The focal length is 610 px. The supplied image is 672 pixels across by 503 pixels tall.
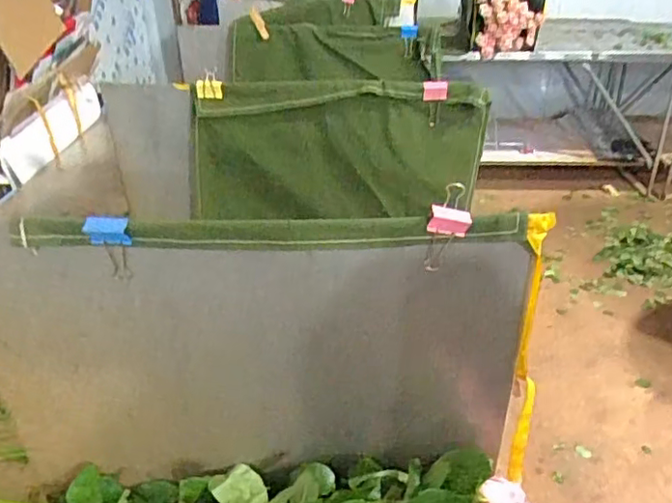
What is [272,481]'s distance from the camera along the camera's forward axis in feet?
2.19

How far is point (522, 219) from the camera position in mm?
485

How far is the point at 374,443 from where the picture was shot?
0.64 m

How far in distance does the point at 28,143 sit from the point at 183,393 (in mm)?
1182

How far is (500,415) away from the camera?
61.0 centimetres

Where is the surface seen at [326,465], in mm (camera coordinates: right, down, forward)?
(-10, 229, 643)

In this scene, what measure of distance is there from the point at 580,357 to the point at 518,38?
4.310 feet

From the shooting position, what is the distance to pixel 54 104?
1652mm

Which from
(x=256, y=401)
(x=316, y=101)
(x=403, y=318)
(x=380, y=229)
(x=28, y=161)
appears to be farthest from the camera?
(x=28, y=161)

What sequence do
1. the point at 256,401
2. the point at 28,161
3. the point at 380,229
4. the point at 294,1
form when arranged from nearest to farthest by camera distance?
the point at 380,229
the point at 256,401
the point at 294,1
the point at 28,161

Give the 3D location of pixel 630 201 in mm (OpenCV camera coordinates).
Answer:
(1315, -225, 2656)

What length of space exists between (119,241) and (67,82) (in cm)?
143.8

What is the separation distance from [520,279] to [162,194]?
0.56 metres

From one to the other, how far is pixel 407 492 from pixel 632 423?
1365 millimetres

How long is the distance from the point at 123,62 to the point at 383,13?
51.97 inches

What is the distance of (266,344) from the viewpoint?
57.4 centimetres

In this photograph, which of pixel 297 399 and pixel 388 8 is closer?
pixel 297 399

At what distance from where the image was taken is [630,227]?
2522mm

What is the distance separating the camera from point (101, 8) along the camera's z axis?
7.576 ft

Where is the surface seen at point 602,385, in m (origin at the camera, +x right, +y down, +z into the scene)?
(0.832, 0.420, 1.838)

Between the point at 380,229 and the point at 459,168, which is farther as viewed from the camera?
the point at 459,168

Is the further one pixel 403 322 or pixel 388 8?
pixel 388 8

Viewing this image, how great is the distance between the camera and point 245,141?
843mm
